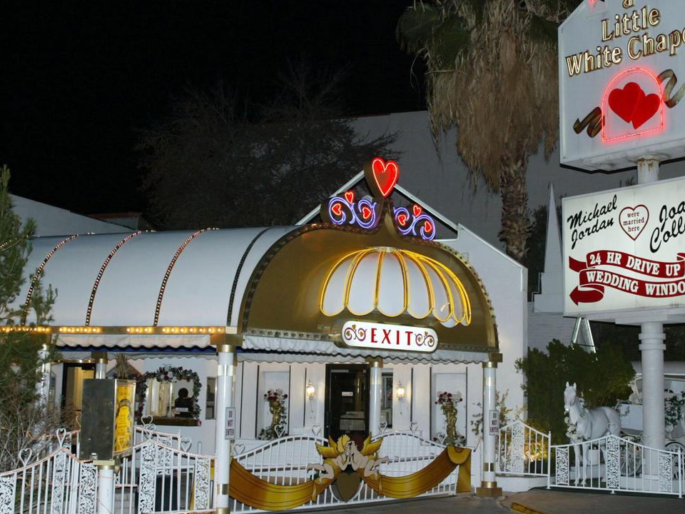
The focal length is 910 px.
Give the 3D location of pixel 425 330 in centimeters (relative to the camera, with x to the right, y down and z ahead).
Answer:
(150, 132, 1655)

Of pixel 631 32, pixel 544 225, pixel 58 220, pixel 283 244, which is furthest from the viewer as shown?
pixel 544 225

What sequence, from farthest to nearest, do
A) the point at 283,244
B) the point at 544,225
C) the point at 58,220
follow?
the point at 544,225 → the point at 58,220 → the point at 283,244

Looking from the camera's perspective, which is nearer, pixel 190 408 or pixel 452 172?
pixel 190 408

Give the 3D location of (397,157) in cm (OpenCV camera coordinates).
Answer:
(245, -447, 4113)

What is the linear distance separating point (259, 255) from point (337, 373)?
926 centimetres

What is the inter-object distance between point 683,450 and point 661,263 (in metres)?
4.18

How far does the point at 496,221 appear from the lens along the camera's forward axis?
1600 inches

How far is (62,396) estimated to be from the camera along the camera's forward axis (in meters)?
22.5

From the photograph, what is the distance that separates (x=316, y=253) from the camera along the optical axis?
15.9 meters

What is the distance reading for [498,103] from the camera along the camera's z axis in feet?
71.1

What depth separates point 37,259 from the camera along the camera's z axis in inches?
650

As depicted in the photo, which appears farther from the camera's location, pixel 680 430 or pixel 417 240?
pixel 680 430

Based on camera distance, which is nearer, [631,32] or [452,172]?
[631,32]

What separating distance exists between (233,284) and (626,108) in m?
10.5

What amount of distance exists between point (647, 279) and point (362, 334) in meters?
7.77

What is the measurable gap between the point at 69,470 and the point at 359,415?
12.3m

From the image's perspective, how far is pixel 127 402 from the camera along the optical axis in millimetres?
11408

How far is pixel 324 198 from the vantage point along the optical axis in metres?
36.3

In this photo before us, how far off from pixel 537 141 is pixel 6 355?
14.3 metres

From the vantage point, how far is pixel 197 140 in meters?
36.5

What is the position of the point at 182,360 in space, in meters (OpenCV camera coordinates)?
(-3.95, 2.54, 22.57)

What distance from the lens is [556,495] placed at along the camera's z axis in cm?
1787
